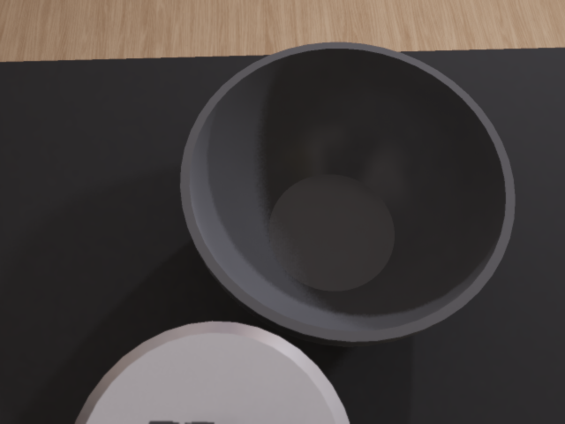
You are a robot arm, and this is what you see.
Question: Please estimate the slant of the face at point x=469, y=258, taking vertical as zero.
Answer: ~17°

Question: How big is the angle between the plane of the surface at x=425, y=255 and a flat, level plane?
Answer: ~47°

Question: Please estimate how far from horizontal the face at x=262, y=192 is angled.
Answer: ~40°

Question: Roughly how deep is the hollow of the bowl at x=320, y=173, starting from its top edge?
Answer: ~2.4 inches

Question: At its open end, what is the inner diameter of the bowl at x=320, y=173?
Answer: ~5.0 inches

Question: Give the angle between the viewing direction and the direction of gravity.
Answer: ~24°

